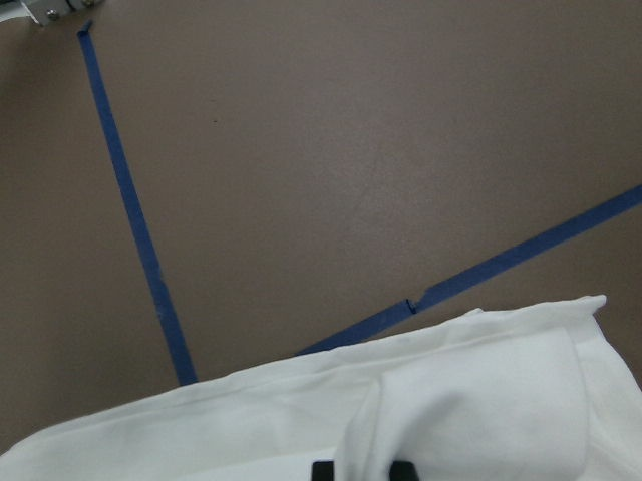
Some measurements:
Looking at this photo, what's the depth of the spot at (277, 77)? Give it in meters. Approx. 0.349m
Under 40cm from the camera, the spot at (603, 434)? Yes
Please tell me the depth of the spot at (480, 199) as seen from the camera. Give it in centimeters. Approx. 27.6cm
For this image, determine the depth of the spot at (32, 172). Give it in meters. Approx. 0.337m
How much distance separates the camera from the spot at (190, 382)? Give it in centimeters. Approx. 24.7cm
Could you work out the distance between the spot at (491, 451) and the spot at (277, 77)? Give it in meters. Approx. 0.286m
